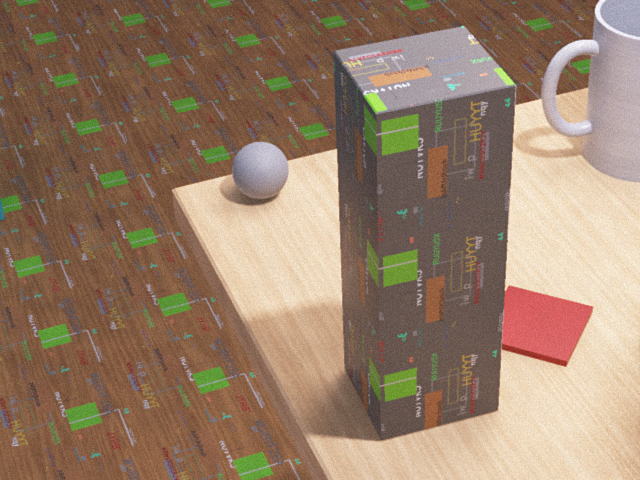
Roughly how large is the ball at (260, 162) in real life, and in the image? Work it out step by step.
Actual span: about 3.9 cm
Edge pixels: (260, 142), (260, 198)
Span in pixels = 198 - 142 = 56 px
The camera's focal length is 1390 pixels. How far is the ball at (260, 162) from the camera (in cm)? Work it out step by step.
Depth = focal length * actual span / span in pixels = 1390 * 3.9 / 56 = 96.8 cm
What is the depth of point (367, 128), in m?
0.68
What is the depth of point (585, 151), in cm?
100.4
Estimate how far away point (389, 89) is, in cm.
67.2
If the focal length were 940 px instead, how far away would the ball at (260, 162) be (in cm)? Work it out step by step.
Depth = focal length * actual span / span in pixels = 940 * 3.9 / 56 = 65.5 cm
